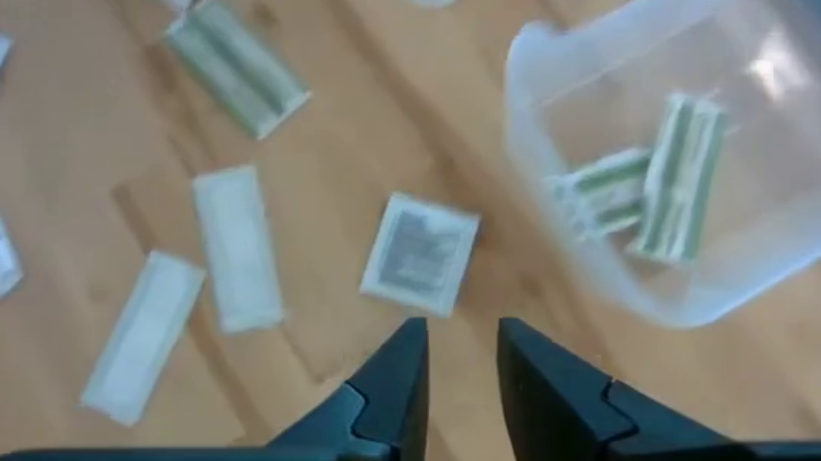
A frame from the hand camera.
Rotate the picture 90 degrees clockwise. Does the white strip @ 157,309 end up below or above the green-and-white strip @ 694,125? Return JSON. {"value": "above"}
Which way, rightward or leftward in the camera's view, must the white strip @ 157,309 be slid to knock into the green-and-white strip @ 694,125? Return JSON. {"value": "rightward"}
